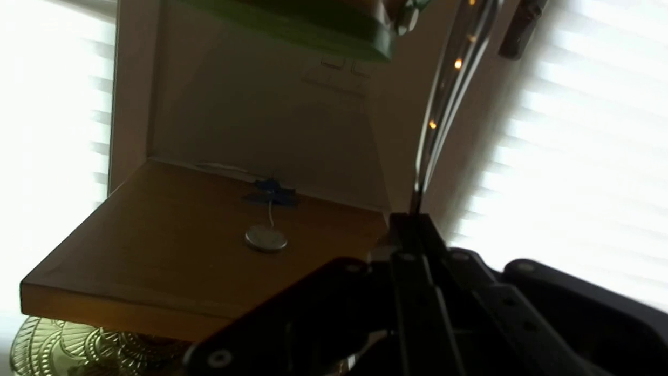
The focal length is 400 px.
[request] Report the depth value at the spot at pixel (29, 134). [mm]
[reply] 672 mm.
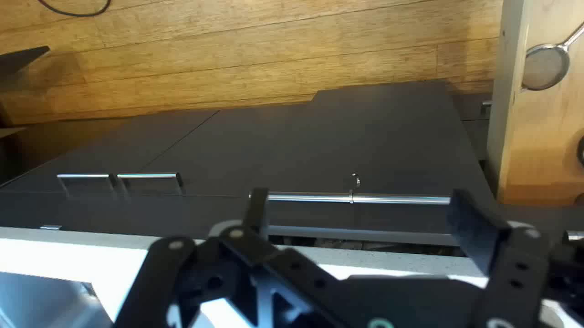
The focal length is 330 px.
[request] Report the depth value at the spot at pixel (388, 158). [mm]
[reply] 780 mm.
